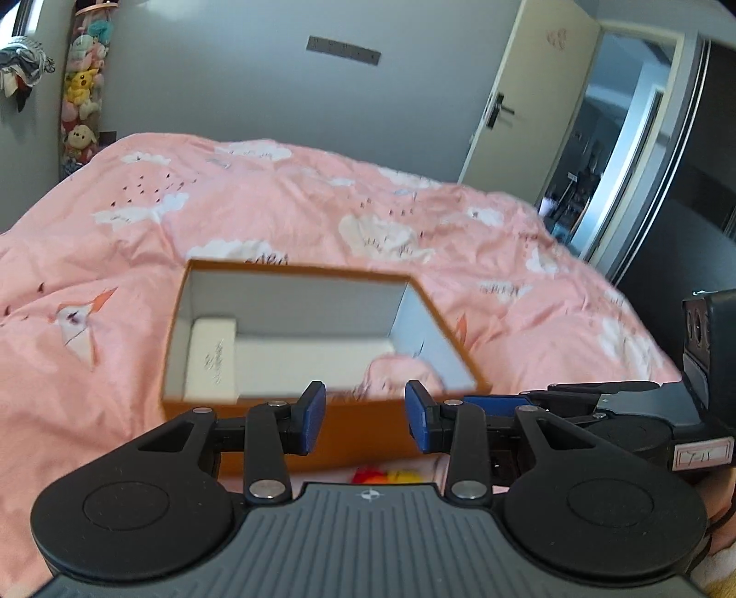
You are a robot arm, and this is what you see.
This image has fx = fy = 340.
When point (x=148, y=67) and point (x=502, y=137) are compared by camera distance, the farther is point (x=502, y=137).
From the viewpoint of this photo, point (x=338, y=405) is 24.1 centimetres away.
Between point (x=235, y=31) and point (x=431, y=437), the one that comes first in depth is point (x=431, y=437).
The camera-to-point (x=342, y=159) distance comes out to 102.4 centimetres.
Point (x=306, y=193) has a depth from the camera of 60.2 centimetres.
